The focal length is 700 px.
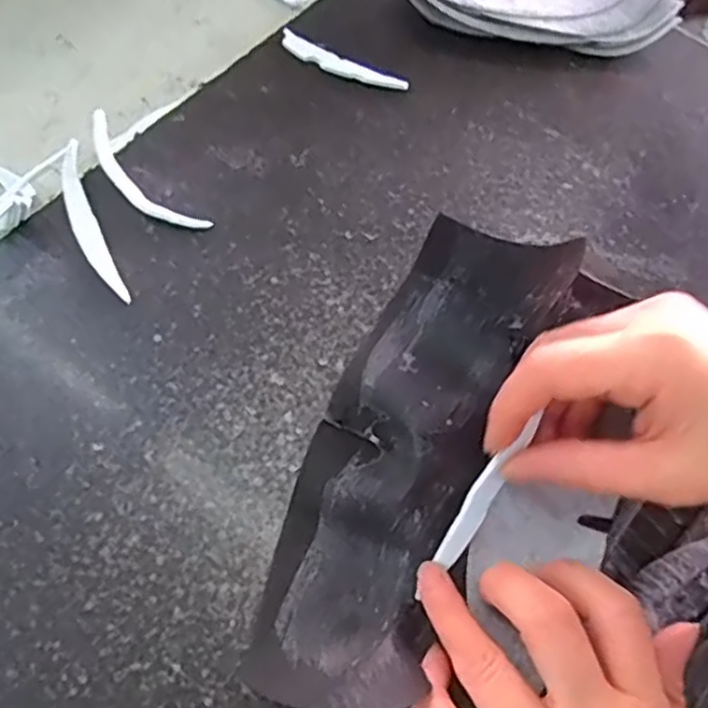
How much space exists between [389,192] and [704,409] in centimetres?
19.1

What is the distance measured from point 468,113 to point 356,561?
0.800 feet

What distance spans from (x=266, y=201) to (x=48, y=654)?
220mm

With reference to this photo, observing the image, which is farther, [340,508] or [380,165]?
[380,165]

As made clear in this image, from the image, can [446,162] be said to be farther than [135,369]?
Yes

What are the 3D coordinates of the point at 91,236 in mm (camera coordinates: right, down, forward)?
(-124, -56, 334)

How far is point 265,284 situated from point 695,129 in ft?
0.825

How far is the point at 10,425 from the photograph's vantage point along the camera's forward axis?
11.66 inches

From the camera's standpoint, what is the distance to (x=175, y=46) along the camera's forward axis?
0.436 meters

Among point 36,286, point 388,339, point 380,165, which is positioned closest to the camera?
point 388,339

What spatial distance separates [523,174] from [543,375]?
16.4 centimetres

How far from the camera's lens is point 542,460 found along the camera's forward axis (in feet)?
0.855

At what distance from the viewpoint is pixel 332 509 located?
28.0 centimetres

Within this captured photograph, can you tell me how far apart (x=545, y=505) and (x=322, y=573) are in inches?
3.72

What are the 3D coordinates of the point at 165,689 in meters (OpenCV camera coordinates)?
(-0.069, 0.123, 0.258)

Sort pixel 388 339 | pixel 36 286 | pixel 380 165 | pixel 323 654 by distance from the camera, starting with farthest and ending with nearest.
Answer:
pixel 380 165 → pixel 36 286 → pixel 388 339 → pixel 323 654

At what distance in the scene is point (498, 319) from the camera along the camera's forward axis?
280mm

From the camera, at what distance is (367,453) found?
0.281 metres

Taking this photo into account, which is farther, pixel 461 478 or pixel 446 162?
pixel 446 162

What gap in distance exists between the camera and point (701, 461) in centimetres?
23.0

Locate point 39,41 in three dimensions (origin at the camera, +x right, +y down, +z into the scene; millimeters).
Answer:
(-192, -191, 430)

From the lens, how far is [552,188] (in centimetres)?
36.4

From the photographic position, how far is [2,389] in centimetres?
30.3
